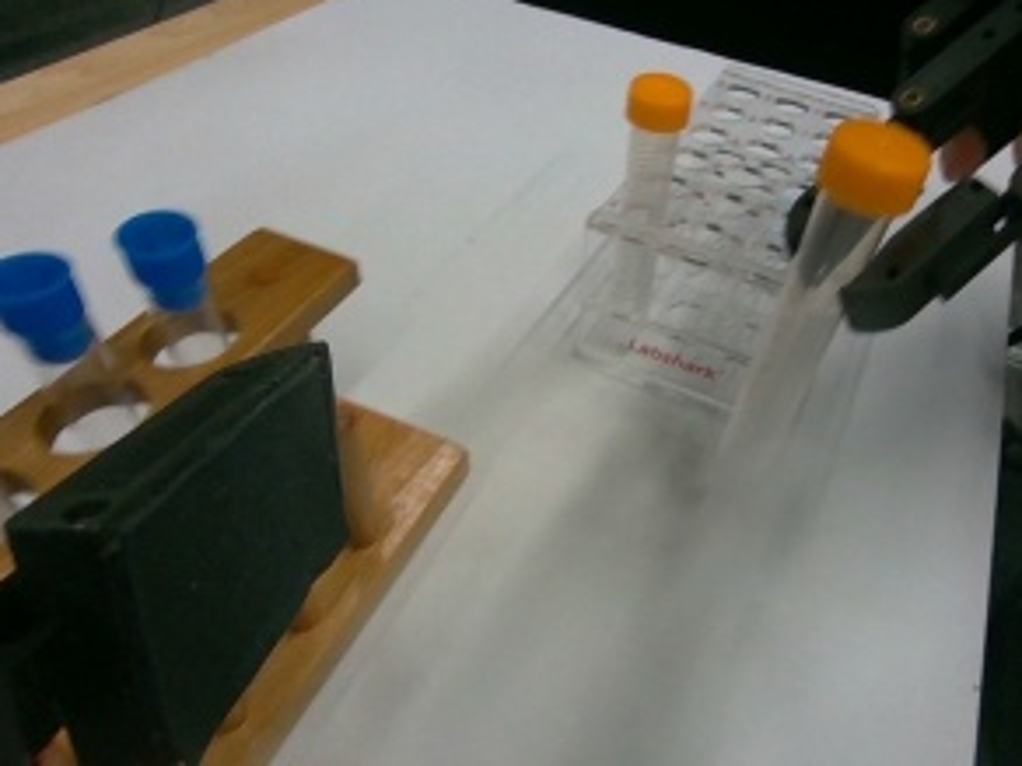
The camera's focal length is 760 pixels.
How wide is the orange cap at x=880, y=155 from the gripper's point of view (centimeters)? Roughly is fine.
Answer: I'd estimate 2 cm.
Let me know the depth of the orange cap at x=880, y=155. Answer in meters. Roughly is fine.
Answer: About 0.15 m from the camera.
